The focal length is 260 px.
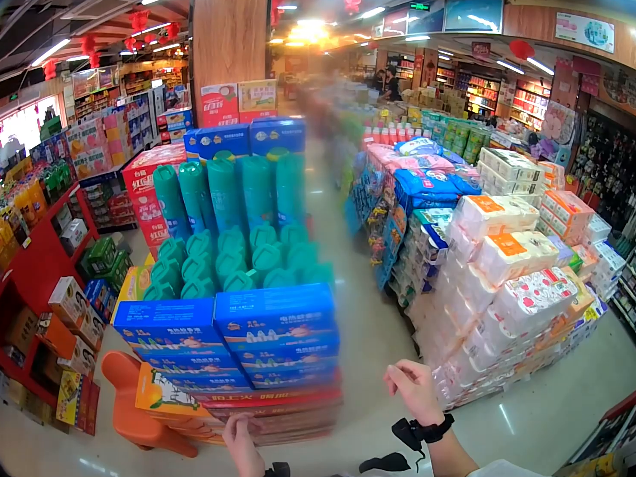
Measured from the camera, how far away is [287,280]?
447 millimetres

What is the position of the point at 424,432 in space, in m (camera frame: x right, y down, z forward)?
(0.166, 0.316, 0.318)

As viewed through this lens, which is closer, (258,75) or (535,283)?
(535,283)

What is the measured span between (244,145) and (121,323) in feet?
1.44

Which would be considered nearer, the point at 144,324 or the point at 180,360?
the point at 144,324

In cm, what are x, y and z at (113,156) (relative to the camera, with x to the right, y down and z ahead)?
(-231.2, -90.8, 219.2)

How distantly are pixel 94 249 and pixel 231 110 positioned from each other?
1.63m

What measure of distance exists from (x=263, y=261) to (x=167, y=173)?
32.0 cm

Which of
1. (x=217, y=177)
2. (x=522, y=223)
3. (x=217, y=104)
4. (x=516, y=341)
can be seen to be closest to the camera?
(x=217, y=177)

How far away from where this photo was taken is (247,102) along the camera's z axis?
155.9 centimetres

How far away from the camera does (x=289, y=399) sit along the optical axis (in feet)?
2.00

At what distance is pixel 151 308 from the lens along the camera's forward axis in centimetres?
35.0

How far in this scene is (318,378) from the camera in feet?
1.76

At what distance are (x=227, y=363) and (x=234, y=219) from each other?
0.32 metres

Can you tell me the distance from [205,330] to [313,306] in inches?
6.46

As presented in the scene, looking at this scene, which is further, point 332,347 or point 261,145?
point 261,145

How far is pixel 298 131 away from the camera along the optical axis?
1.799ft

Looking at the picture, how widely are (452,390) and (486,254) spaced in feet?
2.21

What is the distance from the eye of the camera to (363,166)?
220.1cm

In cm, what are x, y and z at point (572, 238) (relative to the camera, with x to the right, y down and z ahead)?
(164.9, -0.2, 111.8)

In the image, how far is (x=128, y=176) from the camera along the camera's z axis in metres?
0.76

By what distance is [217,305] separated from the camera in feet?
1.19

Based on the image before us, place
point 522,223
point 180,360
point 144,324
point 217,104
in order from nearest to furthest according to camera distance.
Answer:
1. point 144,324
2. point 180,360
3. point 522,223
4. point 217,104
